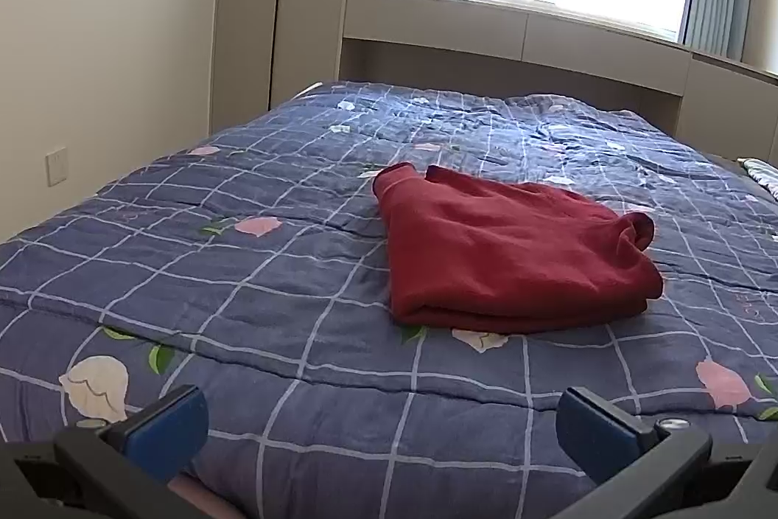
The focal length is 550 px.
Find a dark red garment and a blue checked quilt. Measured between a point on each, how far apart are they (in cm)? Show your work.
Dark red garment: at (481, 255), depth ≈ 39.5 cm
Blue checked quilt: at (231, 268), depth ≈ 40.6 cm
Gap across the image ≈ 18.7 cm
Depth gap = 40.6 - 39.5 = 1.1 cm
Straight-line distance = sqrt(gap across the image^2 + depth gap^2) = sqrt(18.7^2 + 1.1^2) = 18.7 cm
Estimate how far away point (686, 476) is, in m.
0.08
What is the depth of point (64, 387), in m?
0.27
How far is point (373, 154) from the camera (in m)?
0.78
